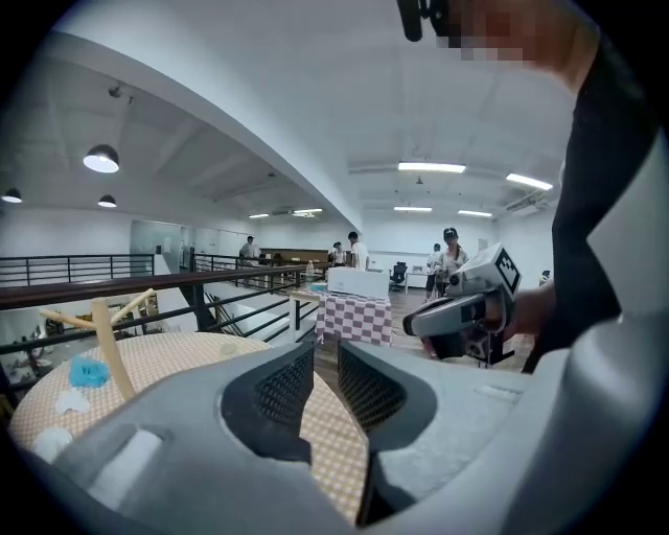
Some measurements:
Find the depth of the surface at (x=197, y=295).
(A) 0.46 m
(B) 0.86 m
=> (B)
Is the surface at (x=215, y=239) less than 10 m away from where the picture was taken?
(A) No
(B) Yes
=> (B)
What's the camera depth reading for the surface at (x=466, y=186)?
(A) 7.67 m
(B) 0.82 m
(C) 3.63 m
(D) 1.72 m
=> (C)
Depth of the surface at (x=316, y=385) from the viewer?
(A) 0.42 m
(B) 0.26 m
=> (A)
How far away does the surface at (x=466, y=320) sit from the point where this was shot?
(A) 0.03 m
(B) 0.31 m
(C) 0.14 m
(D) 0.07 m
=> (C)
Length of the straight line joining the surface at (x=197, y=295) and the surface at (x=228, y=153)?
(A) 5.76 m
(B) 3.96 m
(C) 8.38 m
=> (B)
